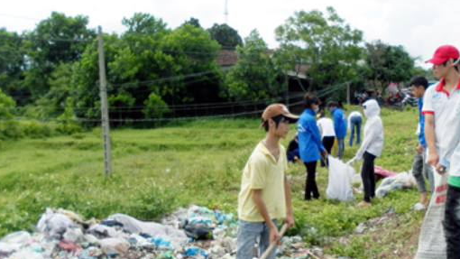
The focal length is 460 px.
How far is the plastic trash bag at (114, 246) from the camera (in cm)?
541.0
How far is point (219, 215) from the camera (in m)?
7.336
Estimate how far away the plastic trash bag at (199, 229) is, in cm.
646.5
